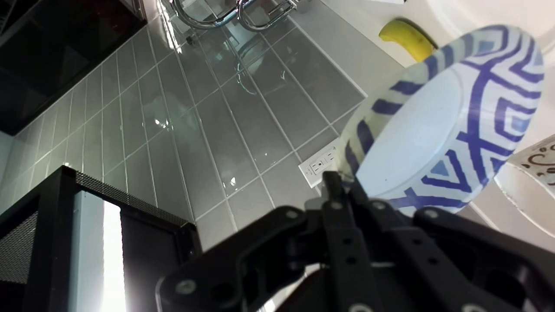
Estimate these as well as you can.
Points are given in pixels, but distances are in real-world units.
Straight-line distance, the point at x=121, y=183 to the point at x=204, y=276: 1.105m.
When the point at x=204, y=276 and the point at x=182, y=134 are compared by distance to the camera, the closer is the point at x=204, y=276.
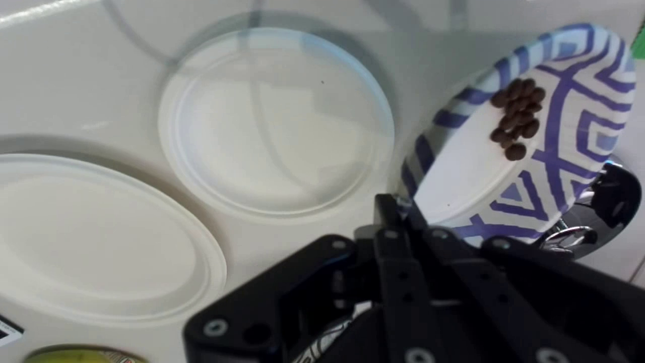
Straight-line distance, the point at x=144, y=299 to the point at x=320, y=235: 0.197m.
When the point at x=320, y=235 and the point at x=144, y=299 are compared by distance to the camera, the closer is the point at x=320, y=235.
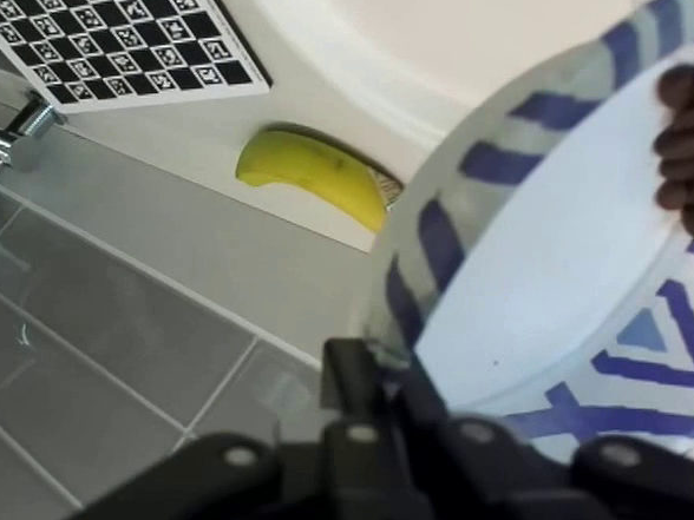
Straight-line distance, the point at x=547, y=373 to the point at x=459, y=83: 0.235m.
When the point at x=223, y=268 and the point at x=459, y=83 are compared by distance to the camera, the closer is the point at x=459, y=83.
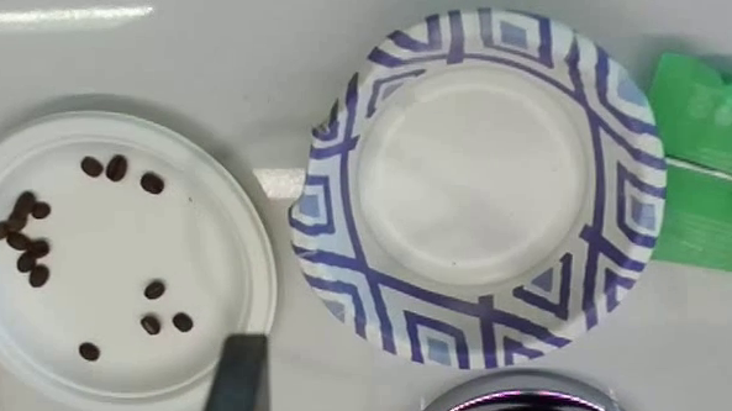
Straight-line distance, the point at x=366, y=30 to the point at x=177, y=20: 0.078m.
